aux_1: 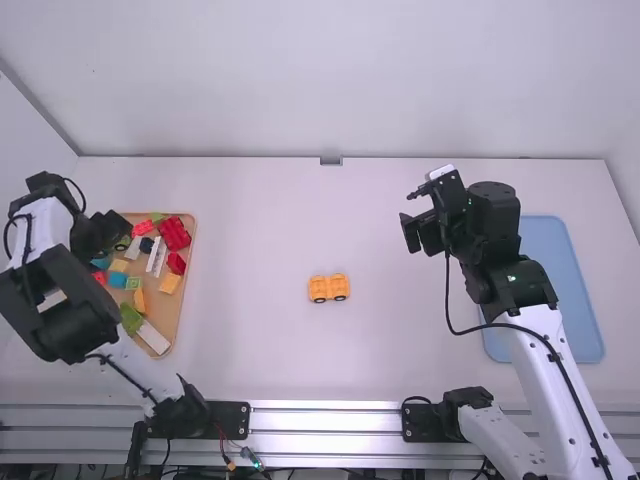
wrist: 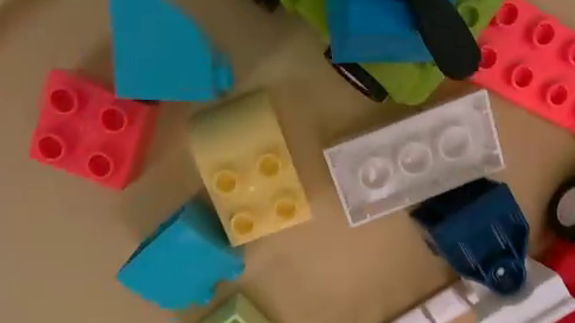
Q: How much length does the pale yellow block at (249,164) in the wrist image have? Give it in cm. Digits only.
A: 5.3
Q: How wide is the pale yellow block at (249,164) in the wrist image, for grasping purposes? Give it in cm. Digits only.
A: 3.3
